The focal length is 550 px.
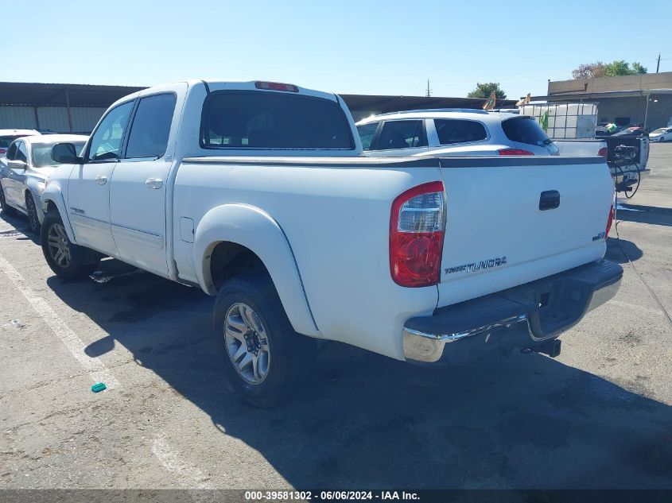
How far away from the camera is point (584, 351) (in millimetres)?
4508

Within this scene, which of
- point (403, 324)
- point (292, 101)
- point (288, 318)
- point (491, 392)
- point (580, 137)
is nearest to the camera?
point (403, 324)

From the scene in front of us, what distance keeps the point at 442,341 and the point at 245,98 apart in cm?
288

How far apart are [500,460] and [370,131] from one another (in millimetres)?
7394

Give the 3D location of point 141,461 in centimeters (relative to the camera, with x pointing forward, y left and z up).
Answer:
(309, 110, -119)

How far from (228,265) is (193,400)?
96cm

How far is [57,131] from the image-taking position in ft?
84.8

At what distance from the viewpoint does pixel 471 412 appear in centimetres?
358

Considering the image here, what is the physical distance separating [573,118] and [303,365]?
16.2 m

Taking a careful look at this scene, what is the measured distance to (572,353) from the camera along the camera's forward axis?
177 inches

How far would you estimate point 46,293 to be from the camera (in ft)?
20.4

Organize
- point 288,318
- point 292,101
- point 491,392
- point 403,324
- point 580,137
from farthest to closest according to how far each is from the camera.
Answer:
point 580,137 → point 292,101 → point 491,392 → point 288,318 → point 403,324

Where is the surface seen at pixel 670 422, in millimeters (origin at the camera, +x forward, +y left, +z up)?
(3422, -2095, -1072)

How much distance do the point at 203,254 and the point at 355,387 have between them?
1.44 meters

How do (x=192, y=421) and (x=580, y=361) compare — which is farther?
(x=580, y=361)

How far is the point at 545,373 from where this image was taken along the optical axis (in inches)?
164

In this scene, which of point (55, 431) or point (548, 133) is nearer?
point (55, 431)

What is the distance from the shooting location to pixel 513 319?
9.30ft

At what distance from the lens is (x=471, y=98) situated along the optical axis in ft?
106

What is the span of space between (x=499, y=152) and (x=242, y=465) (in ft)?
18.8

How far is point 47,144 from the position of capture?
31.7 ft

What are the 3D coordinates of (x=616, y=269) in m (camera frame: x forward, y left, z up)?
(3.67, -1.89, -0.12)

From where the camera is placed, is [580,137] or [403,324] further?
[580,137]
